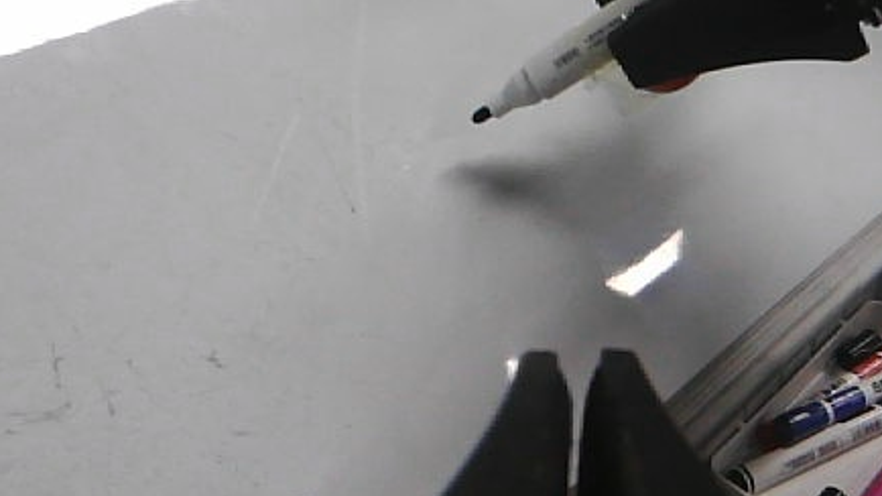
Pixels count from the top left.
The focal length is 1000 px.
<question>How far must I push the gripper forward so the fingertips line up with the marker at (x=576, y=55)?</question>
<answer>0.197m.</answer>
